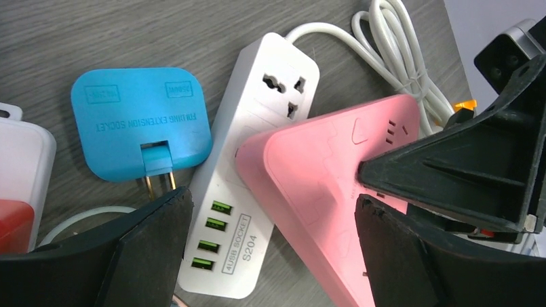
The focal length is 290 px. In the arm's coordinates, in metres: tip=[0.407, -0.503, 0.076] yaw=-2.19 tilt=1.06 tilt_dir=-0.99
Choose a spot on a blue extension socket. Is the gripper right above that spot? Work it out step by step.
Blue extension socket: pixel (140, 110)
Where the gripper would land: (272, 199)
Error right in the image ≈ -0.058 m
Error up in the image ≈ 0.046 m
Image right, in the arm's axes = (cos(yaw), sin(yaw)) = (cos(-2.19), sin(-2.19)) = (-0.580, -0.814)
Image up, in the arm's axes = (-sin(yaw), cos(yaw)) = (0.814, -0.580)
Move = error right × image right + error up × image up = -0.058 × (-0.580, -0.814) + 0.046 × (0.814, -0.580) = (0.071, 0.021) m
Target = tip + move = (0.407, -0.503) + (0.071, 0.021) = (0.478, -0.482) m
Distance to move = √(0.071² + 0.021²) = 0.074 m
Lined up (within 0.02 m)? 0.074 ≥ 0.02, so no
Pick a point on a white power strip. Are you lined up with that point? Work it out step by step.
White power strip: pixel (271, 87)
Where the gripper would land: (272, 199)
Error right in the image ≈ 0.015 m
Error up in the image ≈ 0.068 m
Image right, in the arm's axes = (cos(yaw), sin(yaw)) = (cos(-2.19), sin(-2.19)) = (-0.580, -0.814)
Image up, in the arm's axes = (-sin(yaw), cos(yaw)) = (0.814, -0.580)
Move = error right × image right + error up × image up = 0.015 × (-0.580, -0.814) + 0.068 × (0.814, -0.580) = (0.047, -0.052) m
Target = tip + move = (0.407, -0.503) + (0.047, -0.052) = (0.454, -0.555) m
Distance to move = √(0.047² + (-0.052)²) = 0.070 m
Lined up (within 0.02 m)? 0.070 ≥ 0.02, so no
